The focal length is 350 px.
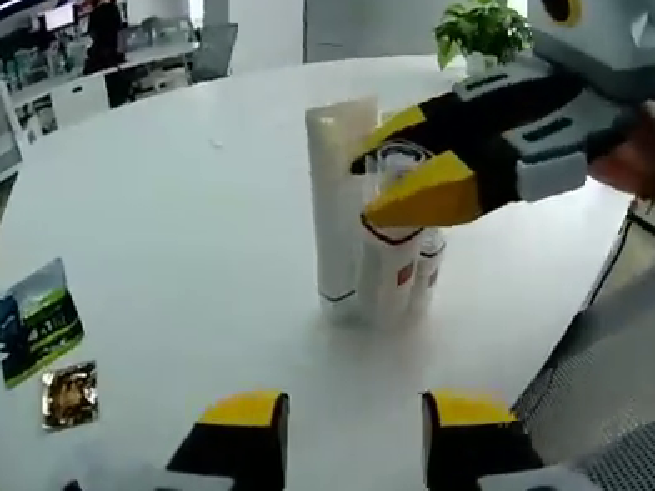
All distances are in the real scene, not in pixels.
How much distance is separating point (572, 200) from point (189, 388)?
58.5 cm

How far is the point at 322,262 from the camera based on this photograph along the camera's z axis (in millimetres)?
263

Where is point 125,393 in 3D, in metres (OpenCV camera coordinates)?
(-0.169, 0.123, 0.240)

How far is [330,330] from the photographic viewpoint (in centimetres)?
29.8

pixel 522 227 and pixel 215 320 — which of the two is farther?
pixel 522 227

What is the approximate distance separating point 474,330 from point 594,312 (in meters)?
0.149

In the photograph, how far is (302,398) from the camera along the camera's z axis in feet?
0.816

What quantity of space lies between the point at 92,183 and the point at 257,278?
0.406 metres

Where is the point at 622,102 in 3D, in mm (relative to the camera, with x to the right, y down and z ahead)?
(130, -63, 105)

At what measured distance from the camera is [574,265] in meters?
0.352

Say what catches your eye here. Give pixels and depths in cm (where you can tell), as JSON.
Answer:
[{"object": "potted plant", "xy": [484, 27], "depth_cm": 85.1}, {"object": "gold packet", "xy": [70, 396], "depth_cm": 22.7}, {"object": "tall white tube", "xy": [342, 202], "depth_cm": 22.4}, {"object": "smaller bottle", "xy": [429, 265], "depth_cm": 25.8}, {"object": "clear-capped bottle", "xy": [390, 262]}, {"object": "green card", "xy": [37, 318]}]

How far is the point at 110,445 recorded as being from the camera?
20.2 centimetres

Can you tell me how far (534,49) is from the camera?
0.151 m

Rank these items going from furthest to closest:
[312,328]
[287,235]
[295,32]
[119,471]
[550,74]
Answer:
[295,32]
[287,235]
[312,328]
[119,471]
[550,74]

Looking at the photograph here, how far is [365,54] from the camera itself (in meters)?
3.018

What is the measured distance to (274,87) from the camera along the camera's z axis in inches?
36.49

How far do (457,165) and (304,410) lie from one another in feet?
0.663

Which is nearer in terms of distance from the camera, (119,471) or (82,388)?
(119,471)
